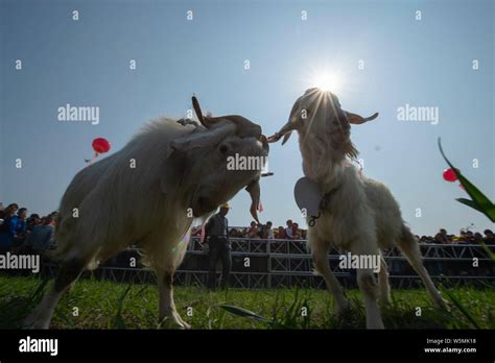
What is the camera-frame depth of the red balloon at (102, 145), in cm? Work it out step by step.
Edge pixels: (91, 145), (110, 145)
Real span across the line of sight ≈ 27.3 cm
Apparent span = 110 − 91 = 19 px
Focal length ≈ 360 px
Depth = focal length × real span ÷ apparent span = 360 × 27.3 ÷ 19 = 517.3 cm
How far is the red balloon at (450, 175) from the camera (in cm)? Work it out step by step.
Edge pixels: (442, 175), (457, 175)
Real span across the line of sight ≈ 17.6 cm
Apparent span = 457 − 442 = 15 px
Depth = focal length × real span ÷ apparent span = 360 × 17.6 ÷ 15 = 422.4 cm
